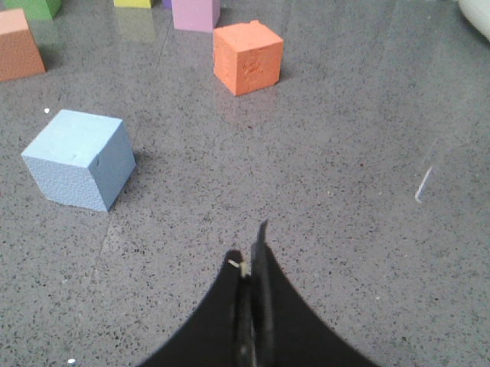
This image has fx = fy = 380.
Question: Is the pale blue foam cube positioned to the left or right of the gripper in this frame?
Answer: Left.

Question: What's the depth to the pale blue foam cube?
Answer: 30.1 centimetres.

